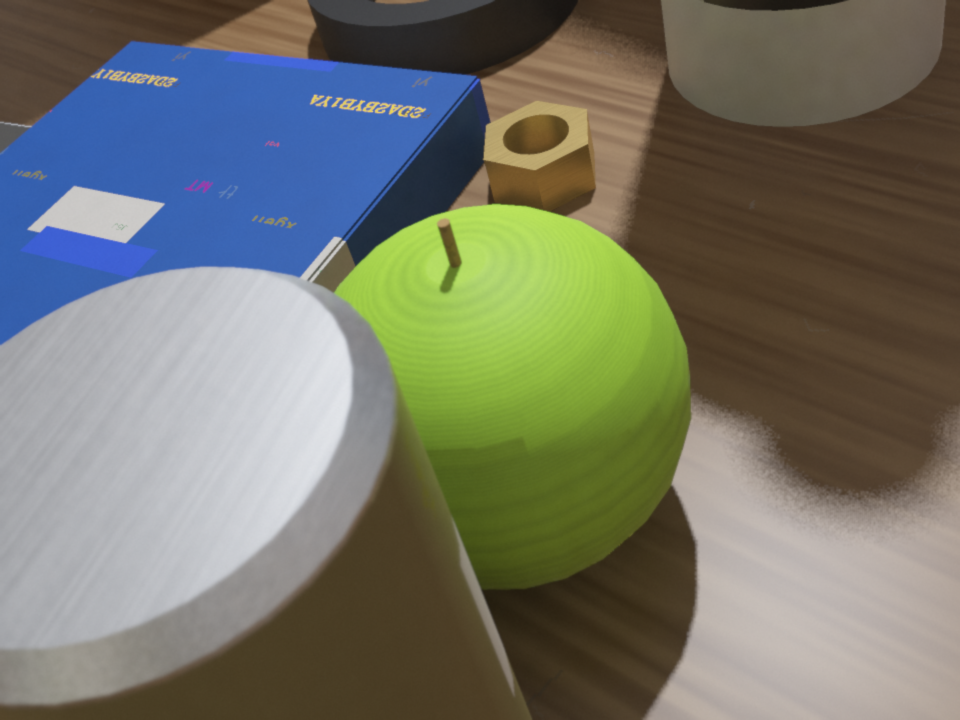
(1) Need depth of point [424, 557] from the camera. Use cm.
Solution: ~13.8 centimetres
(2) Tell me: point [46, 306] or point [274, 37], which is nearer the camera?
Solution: point [46, 306]
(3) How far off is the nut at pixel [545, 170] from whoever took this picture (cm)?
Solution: ~33.0 centimetres
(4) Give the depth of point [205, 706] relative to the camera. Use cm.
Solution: ~11.7 centimetres
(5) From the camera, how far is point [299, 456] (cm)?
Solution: ~12.3 centimetres
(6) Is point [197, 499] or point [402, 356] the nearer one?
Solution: point [197, 499]
